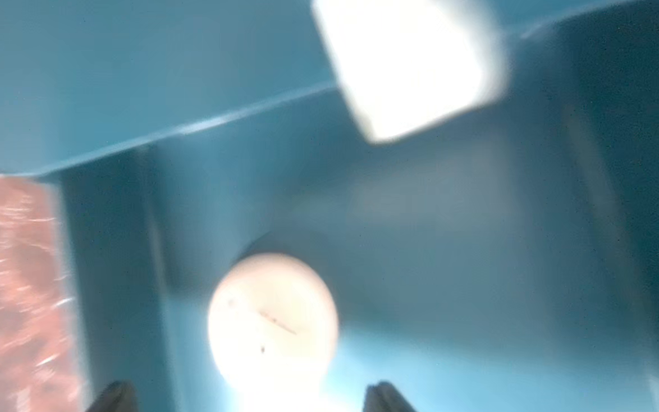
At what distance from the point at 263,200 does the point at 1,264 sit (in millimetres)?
142

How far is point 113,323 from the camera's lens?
120 mm

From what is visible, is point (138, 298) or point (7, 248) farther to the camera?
point (7, 248)

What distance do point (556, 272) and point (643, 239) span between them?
26 mm

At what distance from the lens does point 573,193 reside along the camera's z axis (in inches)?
6.49

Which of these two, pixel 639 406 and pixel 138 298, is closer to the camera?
pixel 138 298

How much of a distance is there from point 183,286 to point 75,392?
7.3 centimetres

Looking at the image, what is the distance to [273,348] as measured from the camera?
0.138 metres

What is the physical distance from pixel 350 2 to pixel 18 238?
0.200 m

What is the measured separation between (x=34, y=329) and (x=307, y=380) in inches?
5.41

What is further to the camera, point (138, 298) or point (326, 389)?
point (326, 389)

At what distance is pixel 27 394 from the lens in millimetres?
160

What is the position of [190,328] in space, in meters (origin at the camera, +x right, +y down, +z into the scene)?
(-0.062, 0.050, 0.160)

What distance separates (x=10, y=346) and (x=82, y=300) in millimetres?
106

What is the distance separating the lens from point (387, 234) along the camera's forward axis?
16.3cm

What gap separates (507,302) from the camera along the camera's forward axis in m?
0.163

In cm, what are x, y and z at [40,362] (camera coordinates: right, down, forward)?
(-14.0, 7.2, 16.1)

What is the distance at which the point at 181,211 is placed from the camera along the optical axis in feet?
0.526

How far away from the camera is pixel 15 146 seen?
0.072m

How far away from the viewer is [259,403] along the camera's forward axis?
159mm

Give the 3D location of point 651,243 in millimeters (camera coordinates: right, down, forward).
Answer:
(101, 10, 151)
